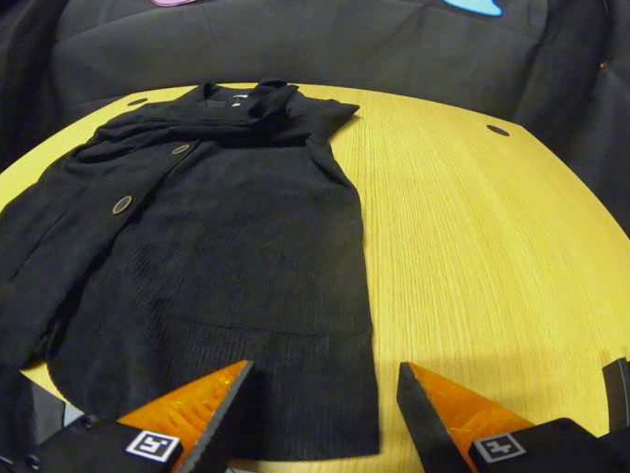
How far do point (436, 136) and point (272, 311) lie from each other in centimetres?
43.1

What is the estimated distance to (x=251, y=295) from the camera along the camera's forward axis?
191mm

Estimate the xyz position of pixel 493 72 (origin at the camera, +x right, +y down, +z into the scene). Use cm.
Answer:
(47.2, -53.4, 61.9)

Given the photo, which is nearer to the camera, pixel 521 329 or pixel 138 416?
pixel 138 416

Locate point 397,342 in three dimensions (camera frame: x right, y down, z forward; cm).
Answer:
(5.0, 7.1, 16.9)

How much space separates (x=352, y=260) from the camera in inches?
8.60

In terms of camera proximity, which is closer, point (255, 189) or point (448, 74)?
point (255, 189)

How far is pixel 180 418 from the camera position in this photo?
0.084m

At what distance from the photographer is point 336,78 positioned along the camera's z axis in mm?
716

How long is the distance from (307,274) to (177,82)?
87.0cm

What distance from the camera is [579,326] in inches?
7.08

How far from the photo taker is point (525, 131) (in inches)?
24.78

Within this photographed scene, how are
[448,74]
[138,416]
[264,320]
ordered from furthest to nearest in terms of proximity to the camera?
[448,74], [264,320], [138,416]

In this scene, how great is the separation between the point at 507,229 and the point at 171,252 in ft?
1.023

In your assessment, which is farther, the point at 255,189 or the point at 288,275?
the point at 255,189

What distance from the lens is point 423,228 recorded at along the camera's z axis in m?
0.258

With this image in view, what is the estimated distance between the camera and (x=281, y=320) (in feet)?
0.582

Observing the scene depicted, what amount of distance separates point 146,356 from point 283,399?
8.6 cm

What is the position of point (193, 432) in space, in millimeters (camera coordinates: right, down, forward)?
(-43, 73, 77)

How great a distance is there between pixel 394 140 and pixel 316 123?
11.4cm

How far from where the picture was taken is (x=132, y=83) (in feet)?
2.362

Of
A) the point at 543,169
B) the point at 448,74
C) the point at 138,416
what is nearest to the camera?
the point at 138,416

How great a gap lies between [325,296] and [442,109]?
0.633m
